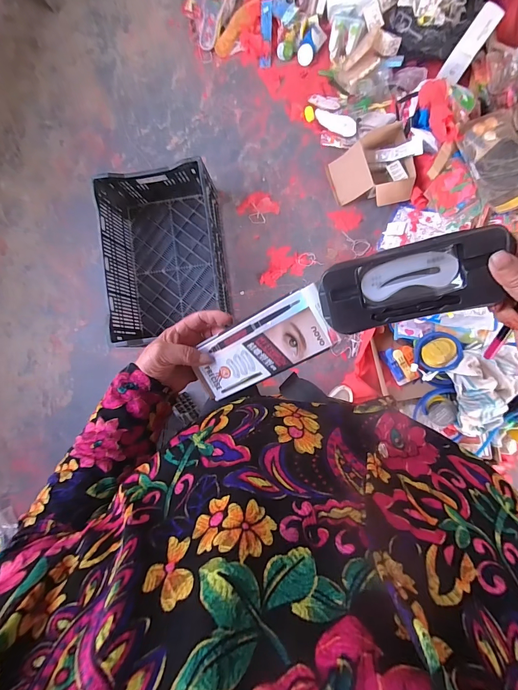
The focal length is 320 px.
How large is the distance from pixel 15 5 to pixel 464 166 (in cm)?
195.1

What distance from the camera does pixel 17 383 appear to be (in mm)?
1366

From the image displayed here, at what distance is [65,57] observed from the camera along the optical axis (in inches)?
54.63

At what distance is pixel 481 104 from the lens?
1189 millimetres

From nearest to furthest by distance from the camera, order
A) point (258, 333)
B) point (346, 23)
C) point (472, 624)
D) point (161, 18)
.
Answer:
point (472, 624) < point (258, 333) < point (346, 23) < point (161, 18)

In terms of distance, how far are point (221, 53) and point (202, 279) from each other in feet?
3.025

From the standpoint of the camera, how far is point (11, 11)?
1.387 metres

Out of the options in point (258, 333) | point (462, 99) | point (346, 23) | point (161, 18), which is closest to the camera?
point (258, 333)

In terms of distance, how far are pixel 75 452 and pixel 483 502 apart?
37.3 centimetres

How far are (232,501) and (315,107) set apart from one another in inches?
58.65

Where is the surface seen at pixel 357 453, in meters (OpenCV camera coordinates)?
(0.069, 0.076, 0.227)

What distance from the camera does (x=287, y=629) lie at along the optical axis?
137mm

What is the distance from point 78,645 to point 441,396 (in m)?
1.219

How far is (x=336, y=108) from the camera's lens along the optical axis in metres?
1.235

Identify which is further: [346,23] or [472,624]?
[346,23]

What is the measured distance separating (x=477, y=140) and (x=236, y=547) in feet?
4.642

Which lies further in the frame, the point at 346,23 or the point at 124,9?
the point at 124,9

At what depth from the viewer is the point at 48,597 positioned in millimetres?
175

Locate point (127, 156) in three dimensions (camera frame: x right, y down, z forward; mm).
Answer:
(-548, -789, 1354)

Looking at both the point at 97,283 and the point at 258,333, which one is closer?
the point at 258,333

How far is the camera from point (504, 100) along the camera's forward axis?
1.130 m

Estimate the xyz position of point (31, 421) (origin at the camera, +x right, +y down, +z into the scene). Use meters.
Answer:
(-1.004, 0.337, 1.428)

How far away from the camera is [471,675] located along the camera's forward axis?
0.414 ft
